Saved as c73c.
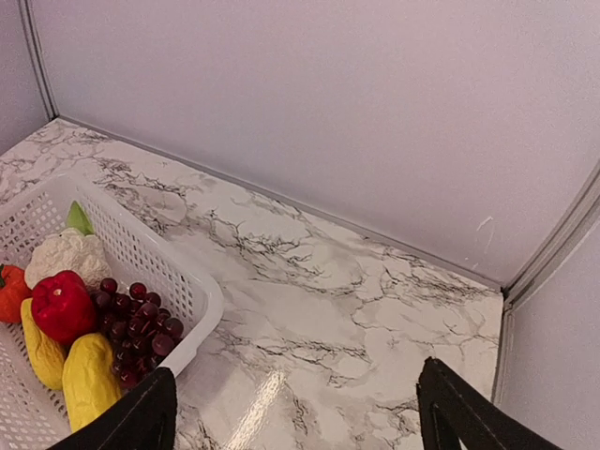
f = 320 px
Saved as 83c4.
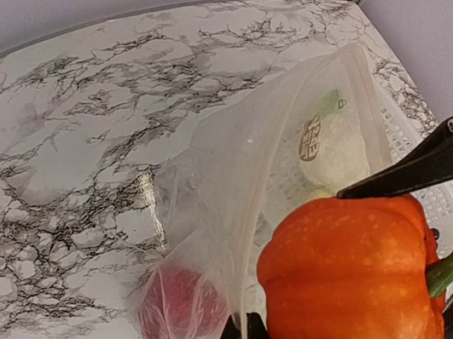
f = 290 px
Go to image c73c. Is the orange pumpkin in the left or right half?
Left
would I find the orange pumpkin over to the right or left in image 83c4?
Right
